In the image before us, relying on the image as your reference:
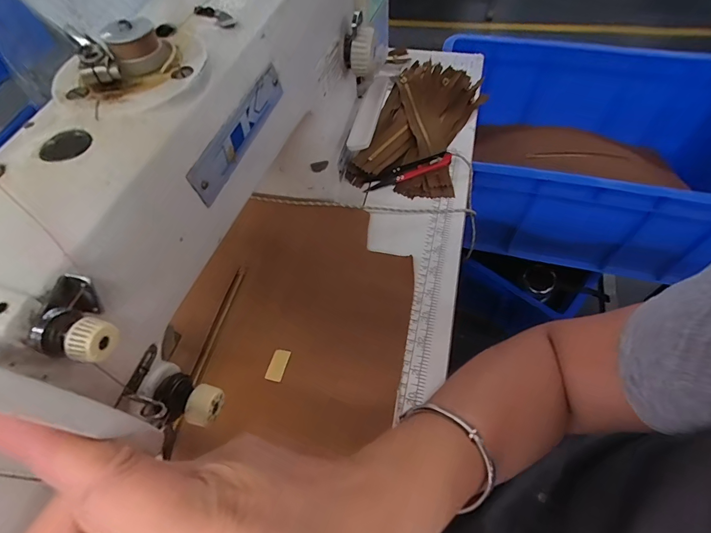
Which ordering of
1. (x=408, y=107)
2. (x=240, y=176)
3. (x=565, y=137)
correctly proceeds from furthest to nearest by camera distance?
1. (x=565, y=137)
2. (x=408, y=107)
3. (x=240, y=176)

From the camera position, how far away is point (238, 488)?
0.135 meters

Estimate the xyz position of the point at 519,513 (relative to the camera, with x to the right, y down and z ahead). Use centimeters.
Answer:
(16.1, 24.3, 38.1)

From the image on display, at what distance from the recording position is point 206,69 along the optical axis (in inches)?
8.01

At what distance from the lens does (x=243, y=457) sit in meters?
0.152

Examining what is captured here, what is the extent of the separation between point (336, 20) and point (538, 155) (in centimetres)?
47.4

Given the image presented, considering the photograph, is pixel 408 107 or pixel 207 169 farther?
pixel 408 107

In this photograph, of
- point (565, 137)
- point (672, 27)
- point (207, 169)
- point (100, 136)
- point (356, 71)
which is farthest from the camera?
point (672, 27)

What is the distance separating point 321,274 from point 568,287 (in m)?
0.665

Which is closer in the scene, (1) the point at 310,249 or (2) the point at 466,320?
(1) the point at 310,249

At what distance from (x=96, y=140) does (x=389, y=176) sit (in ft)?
1.054

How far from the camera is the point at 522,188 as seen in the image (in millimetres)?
556

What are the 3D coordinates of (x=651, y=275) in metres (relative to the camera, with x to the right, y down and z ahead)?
(0.479, 0.015, 0.628)

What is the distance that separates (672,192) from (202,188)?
0.566 meters

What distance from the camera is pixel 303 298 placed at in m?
0.366

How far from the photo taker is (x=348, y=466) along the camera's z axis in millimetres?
179

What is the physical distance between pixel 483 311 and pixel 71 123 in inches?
34.62

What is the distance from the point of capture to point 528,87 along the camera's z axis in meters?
0.757

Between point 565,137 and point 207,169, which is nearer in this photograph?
point 207,169

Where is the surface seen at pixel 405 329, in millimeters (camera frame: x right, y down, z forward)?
(45, 57, 350)

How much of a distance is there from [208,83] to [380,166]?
273 millimetres

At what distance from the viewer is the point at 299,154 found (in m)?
0.357

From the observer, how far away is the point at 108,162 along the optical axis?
170 mm
